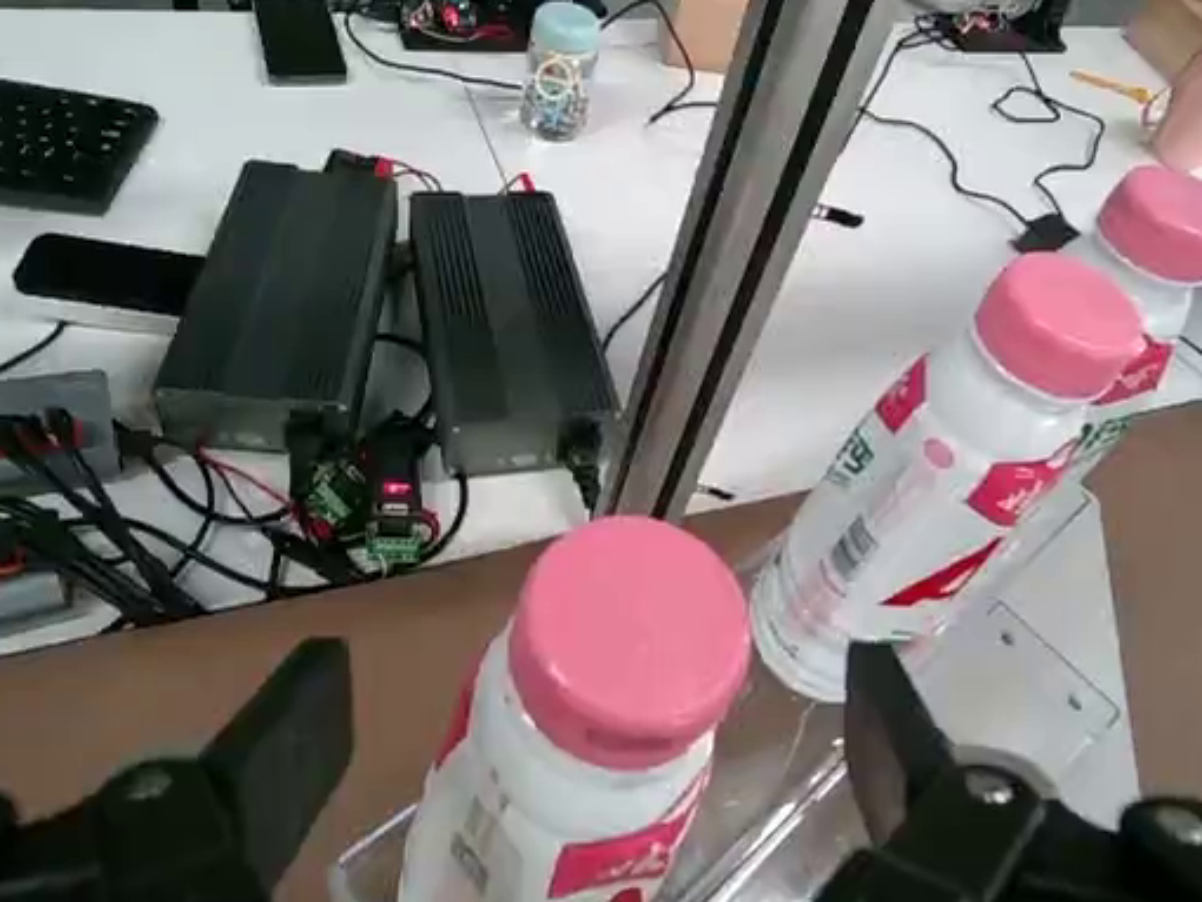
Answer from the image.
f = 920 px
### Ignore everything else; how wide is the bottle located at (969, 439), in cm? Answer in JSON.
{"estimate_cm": 5}

